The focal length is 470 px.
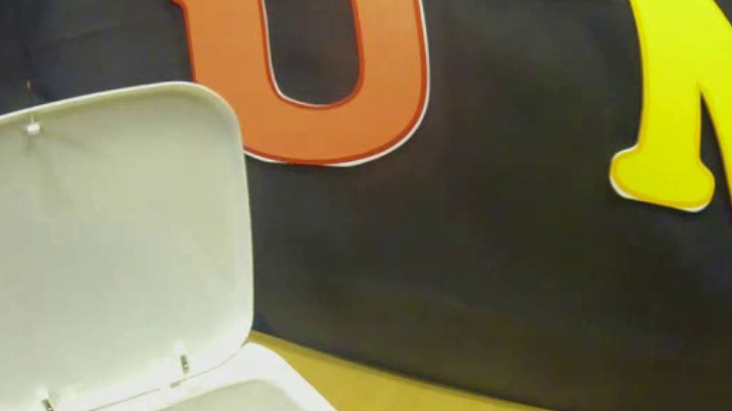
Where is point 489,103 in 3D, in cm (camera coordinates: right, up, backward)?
(12.9, 11.7, -44.2)

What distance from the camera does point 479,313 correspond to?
20.30 inches

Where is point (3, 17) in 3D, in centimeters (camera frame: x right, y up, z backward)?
(-52.7, 39.9, -52.9)

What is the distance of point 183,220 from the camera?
0.225 m

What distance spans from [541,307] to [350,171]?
0.271 metres

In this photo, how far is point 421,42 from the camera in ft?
1.468

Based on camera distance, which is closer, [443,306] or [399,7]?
[399,7]

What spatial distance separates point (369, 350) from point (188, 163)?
47.2cm

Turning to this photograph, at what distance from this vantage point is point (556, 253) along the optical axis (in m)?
0.460

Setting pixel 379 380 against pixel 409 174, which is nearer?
pixel 409 174

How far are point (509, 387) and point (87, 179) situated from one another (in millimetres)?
557

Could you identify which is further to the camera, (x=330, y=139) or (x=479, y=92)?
(x=330, y=139)

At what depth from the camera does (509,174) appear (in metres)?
0.456

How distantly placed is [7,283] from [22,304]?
1.6 centimetres

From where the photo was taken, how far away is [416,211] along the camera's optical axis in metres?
0.504

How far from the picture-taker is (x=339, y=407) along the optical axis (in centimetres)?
55.9

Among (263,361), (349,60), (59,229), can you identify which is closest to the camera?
(59,229)

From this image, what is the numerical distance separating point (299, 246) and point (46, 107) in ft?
1.442

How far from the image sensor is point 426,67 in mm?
454

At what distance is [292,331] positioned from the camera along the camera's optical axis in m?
0.654

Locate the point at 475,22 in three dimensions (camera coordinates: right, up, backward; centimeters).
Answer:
(12.5, 20.7, -42.1)

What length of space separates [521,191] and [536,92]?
114 millimetres

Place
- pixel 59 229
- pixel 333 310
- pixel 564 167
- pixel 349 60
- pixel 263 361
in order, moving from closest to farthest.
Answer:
pixel 59 229
pixel 263 361
pixel 564 167
pixel 349 60
pixel 333 310
